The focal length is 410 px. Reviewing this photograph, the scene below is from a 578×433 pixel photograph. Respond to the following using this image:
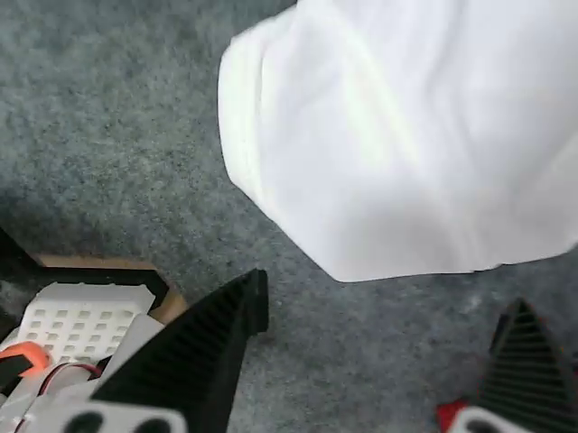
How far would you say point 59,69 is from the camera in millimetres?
161

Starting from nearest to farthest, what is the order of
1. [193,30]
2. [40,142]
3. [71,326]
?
[193,30], [40,142], [71,326]

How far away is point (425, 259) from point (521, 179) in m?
0.054

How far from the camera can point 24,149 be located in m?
0.177

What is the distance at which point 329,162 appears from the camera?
17.4cm

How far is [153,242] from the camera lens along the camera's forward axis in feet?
0.641

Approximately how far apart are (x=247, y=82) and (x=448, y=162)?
0.295 feet

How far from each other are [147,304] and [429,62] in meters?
0.167

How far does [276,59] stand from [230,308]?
9.8 cm

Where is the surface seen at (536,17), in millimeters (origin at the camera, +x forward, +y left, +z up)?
(148, -87, 73)

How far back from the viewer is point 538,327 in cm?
9.5

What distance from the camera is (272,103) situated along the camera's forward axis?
16.4 centimetres

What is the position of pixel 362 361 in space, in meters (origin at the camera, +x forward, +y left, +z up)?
(0.226, -0.036, -0.080)

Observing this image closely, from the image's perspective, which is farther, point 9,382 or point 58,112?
point 9,382

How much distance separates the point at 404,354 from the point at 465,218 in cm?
8.5

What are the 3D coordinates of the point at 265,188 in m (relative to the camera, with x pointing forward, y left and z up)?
(0.181, 0.015, 0.013)

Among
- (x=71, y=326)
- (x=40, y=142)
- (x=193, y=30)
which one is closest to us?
(x=193, y=30)

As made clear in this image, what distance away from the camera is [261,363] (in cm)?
22.9

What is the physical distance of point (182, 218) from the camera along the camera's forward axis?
0.189 m

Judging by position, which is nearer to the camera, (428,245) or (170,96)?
(170,96)

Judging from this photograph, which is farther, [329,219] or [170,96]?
[329,219]

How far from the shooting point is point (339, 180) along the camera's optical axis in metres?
0.178

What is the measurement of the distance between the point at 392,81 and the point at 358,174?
4.0 cm
